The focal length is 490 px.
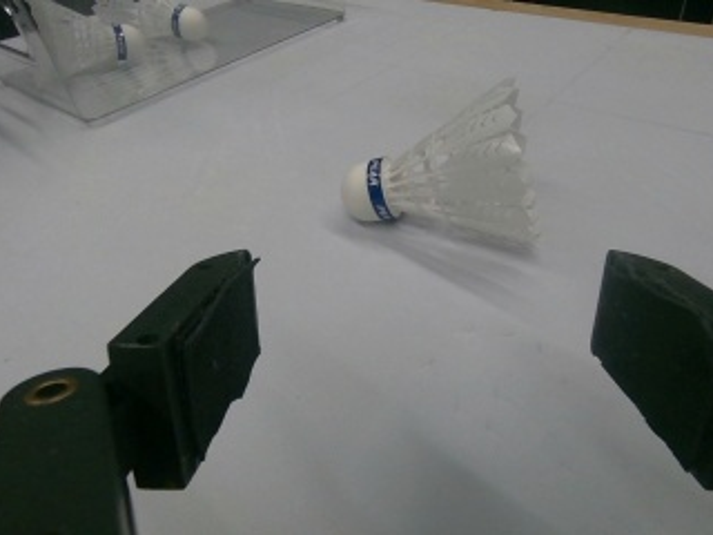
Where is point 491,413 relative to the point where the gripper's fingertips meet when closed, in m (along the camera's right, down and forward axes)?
(0.024, 0.037, 0.029)

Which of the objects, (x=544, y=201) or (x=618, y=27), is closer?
(x=544, y=201)

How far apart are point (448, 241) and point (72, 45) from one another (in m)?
0.261

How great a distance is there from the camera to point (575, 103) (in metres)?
0.277

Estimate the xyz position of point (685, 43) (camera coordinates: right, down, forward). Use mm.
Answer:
(235, -160, 329)

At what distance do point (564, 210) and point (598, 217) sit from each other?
0.046 feet

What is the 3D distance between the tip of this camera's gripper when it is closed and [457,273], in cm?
7.7

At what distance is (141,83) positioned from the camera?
354mm

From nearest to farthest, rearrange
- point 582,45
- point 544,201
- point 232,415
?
point 232,415 → point 544,201 → point 582,45

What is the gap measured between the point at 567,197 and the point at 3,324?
0.771ft

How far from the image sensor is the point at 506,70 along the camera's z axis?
0.322 meters

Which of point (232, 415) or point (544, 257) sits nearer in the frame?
point (232, 415)

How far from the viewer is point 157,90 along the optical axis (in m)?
0.345

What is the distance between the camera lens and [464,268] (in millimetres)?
186

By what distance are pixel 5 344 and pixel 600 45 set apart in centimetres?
39.1

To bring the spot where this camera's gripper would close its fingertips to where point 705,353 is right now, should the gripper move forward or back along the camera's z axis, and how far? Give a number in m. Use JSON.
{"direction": "back", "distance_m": 0.044}

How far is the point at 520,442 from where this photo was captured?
5.23 inches

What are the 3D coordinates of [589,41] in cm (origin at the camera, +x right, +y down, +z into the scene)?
(17.3, -16.8, 34.6)

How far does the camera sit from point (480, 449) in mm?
133

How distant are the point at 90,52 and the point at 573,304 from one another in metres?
0.333

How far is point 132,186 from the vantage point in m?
0.255

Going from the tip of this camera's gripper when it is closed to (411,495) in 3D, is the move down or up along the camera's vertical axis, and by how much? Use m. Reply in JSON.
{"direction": "down", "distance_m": 0.053}

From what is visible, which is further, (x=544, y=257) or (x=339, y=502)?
(x=544, y=257)

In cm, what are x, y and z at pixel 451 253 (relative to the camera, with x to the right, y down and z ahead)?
(3.8, -0.6, 19.4)

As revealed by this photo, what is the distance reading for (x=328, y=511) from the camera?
12.5 centimetres

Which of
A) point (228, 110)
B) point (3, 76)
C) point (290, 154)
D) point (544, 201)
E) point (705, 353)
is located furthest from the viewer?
point (3, 76)
